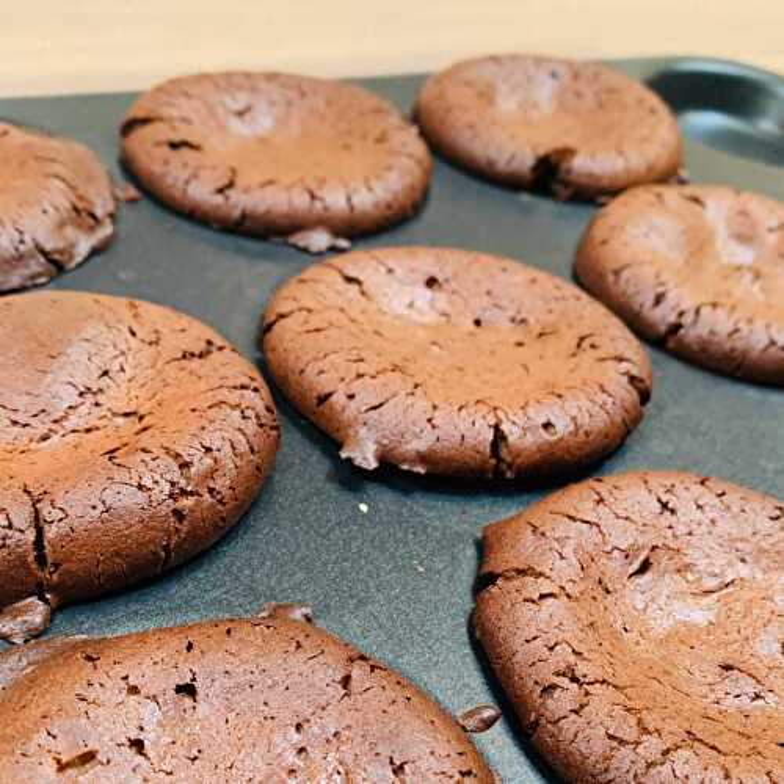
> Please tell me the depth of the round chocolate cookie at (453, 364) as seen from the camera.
Depth: 308 mm.
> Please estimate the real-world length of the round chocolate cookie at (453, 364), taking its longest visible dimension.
I make the round chocolate cookie at (453, 364) about 74 mm.
